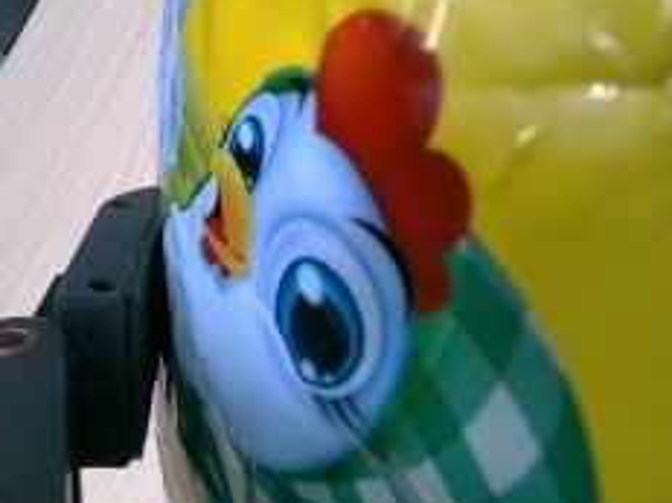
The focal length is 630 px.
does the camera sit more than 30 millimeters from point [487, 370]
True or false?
true

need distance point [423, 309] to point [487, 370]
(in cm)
0.7 centimeters

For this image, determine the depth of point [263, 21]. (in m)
0.060 meters

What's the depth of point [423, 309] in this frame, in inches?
2.1 inches

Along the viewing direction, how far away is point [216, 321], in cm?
7.2 centimeters

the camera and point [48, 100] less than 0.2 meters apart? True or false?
false

